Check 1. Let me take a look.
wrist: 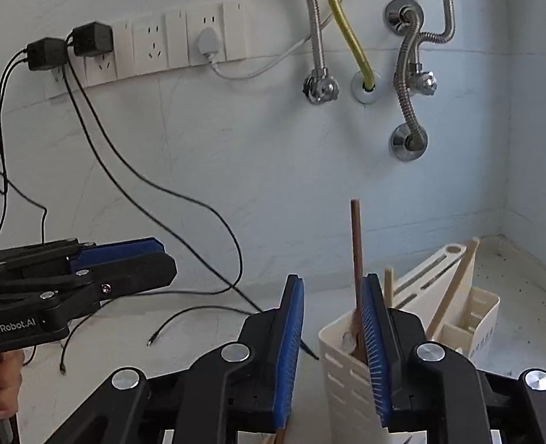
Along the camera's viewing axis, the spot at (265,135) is 53 cm out.
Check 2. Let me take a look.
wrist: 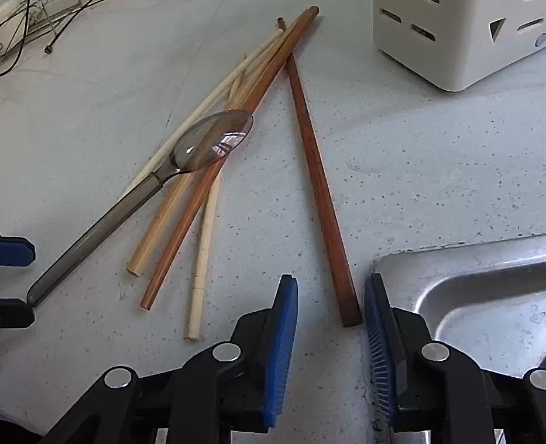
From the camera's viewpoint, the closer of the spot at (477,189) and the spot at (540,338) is the spot at (540,338).
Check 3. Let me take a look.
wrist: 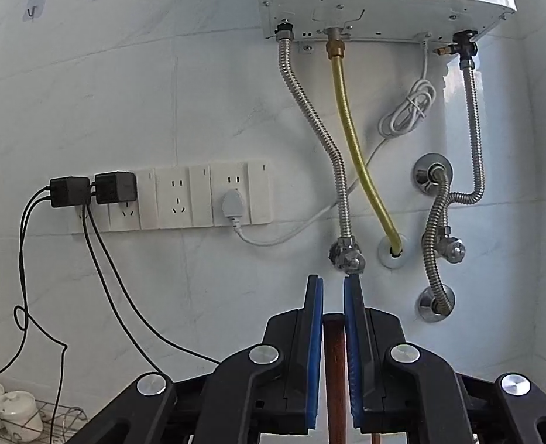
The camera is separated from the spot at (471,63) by 43 cm.
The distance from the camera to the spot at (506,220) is 51 cm.
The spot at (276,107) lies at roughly 51 cm from the camera.
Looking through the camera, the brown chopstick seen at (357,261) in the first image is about 30 cm away.
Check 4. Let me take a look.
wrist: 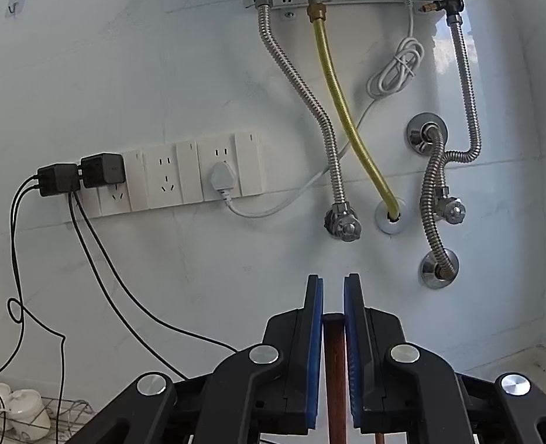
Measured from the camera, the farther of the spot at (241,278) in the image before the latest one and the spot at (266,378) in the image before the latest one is the spot at (241,278) in the image before the latest one.
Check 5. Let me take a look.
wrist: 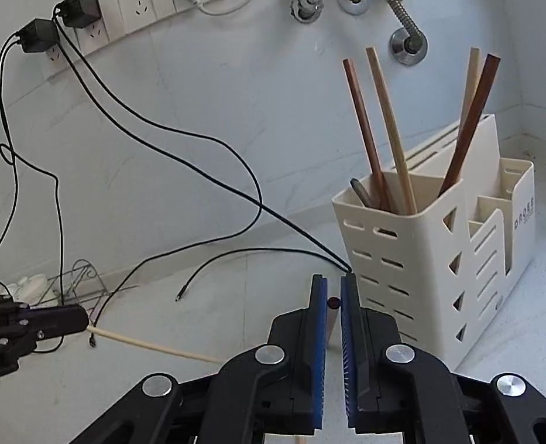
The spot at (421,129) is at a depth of 55 cm.
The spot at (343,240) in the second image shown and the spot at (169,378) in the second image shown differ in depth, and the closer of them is the spot at (169,378) in the second image shown.
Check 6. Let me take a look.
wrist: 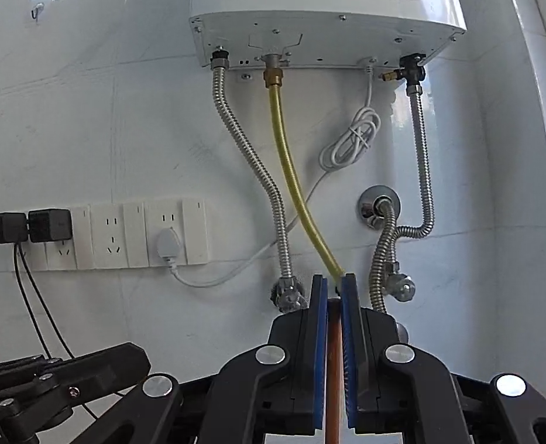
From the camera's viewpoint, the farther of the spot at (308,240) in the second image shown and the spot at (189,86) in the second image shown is the spot at (189,86) in the second image shown.
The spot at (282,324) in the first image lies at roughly 9 cm from the camera.
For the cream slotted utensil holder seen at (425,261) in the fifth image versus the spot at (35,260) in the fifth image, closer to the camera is the cream slotted utensil holder seen at (425,261) in the fifth image.
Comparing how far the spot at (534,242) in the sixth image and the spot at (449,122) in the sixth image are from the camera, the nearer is the spot at (534,242) in the sixth image.
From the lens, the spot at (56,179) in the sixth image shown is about 47 cm away.
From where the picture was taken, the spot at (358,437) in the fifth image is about 24 cm away.
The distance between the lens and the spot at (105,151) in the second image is 22 cm.
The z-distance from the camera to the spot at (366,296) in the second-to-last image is 27 cm.
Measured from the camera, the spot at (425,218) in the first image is 60 cm away.
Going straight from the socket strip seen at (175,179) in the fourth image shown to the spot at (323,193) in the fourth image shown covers 21 cm.
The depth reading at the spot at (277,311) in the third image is 53 cm.
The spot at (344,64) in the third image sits 50 cm from the camera.
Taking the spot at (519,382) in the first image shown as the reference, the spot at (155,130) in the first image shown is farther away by 46 cm.
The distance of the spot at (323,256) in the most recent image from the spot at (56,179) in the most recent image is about 41 cm.
